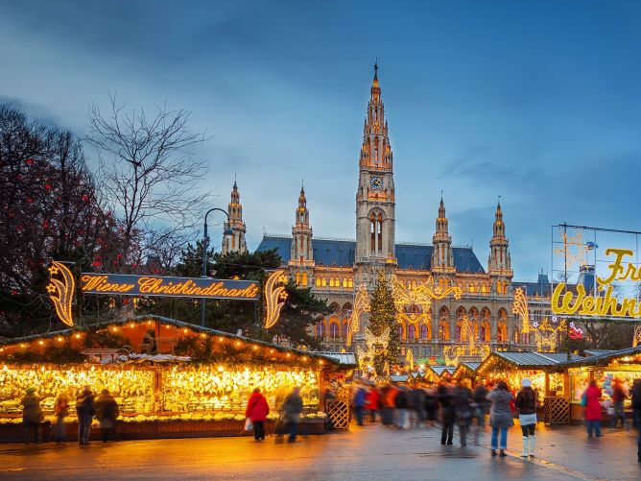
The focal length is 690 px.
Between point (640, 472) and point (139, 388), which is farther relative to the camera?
point (139, 388)

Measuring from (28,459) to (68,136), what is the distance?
25.5 m

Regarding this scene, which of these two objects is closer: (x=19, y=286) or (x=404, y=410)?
(x=404, y=410)

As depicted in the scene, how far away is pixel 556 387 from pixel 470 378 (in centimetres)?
835

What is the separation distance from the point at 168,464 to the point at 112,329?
7395mm

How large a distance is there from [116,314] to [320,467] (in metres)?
15.1

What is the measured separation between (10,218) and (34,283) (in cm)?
477

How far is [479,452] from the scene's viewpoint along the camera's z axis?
50.8 feet

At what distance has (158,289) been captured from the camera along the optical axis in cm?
2067

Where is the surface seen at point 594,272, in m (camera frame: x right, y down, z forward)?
(11.29, 1.31, 28.07)

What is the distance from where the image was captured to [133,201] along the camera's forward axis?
85.0ft

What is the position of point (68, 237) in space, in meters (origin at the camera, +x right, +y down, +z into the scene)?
(-11.88, -0.13, 33.47)

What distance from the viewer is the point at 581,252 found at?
88.4 ft

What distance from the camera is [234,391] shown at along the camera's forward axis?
21363mm

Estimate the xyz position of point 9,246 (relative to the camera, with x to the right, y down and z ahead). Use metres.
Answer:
(-11.90, 0.23, 27.23)

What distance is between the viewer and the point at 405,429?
22.9 metres

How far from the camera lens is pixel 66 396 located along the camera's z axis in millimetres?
19846

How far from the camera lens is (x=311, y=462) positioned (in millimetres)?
14073

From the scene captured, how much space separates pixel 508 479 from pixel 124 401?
12927 millimetres

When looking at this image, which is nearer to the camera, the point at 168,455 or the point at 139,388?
the point at 168,455

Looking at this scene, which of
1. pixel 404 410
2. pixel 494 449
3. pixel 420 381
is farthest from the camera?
pixel 420 381

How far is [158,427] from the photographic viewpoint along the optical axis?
20.3m

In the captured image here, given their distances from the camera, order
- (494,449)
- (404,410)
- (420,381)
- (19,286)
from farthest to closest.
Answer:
(420,381), (19,286), (404,410), (494,449)
